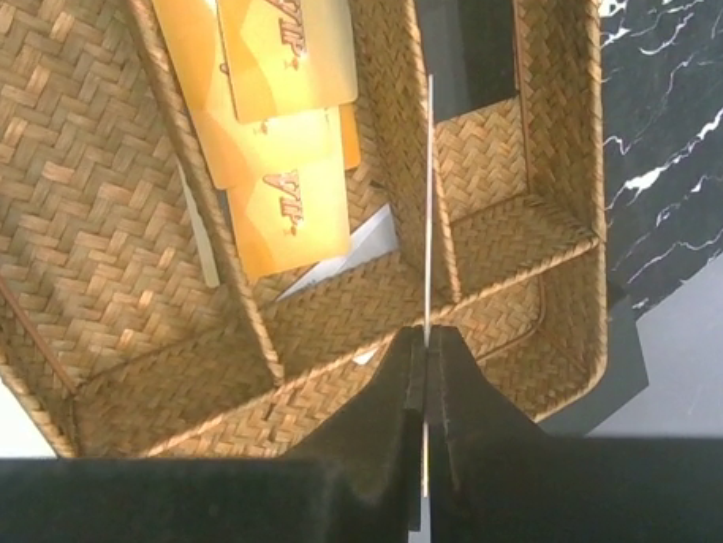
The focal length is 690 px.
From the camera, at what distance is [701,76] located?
1.279ft

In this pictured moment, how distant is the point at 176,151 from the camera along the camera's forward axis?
282mm

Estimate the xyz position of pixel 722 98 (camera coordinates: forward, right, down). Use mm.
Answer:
(405, 227, -108)

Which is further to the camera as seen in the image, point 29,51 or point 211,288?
point 211,288

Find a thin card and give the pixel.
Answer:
(427,211)

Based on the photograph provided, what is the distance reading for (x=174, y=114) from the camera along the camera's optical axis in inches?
8.79

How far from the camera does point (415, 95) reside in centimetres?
25.5

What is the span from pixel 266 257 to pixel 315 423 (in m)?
0.085

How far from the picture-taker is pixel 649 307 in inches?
18.77

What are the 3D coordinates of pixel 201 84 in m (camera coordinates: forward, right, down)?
(0.274, -0.062, -0.073)

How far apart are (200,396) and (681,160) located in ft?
1.051

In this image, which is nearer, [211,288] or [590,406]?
[211,288]

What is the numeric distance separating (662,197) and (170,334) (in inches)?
12.13

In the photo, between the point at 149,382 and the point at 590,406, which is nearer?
the point at 149,382

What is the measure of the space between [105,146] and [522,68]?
0.193 metres

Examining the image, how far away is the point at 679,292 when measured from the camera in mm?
521

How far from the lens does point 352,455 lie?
0.260 ft

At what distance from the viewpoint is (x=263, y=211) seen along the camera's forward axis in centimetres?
31.2
